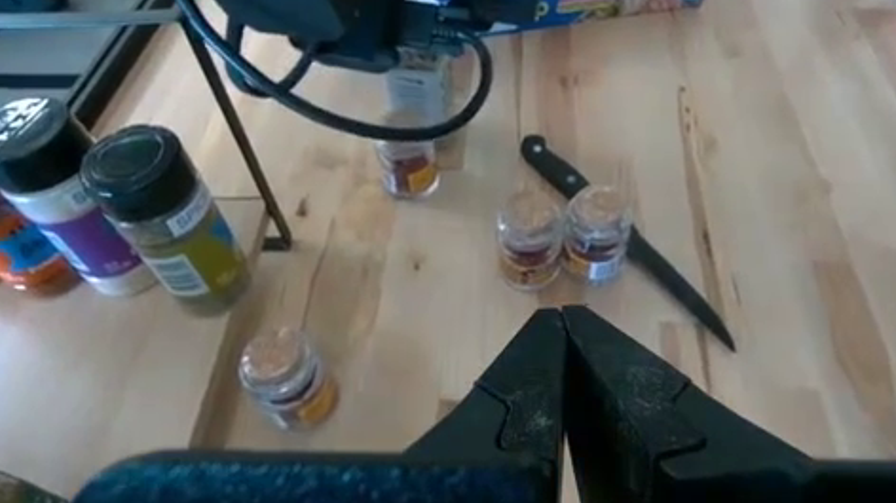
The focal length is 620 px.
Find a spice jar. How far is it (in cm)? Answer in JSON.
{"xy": [149, 192], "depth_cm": 26.9}
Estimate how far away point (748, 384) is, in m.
0.352
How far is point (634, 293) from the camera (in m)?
0.392
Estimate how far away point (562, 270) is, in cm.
40.5
